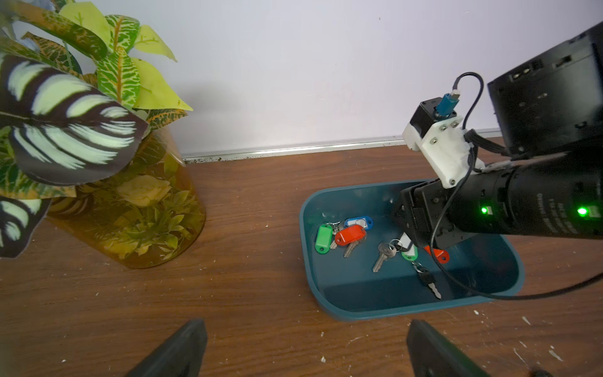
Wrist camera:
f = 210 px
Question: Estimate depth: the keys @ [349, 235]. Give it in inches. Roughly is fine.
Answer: About 13 in.

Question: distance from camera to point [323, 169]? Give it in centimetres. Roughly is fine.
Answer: About 44 cm.

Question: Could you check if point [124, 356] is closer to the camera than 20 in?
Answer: Yep.

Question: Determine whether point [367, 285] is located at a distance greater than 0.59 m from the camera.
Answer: Nope.

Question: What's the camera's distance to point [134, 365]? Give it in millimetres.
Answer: It's 237 mm away.

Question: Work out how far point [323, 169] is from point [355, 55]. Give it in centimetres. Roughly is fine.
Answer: It's about 20 cm.

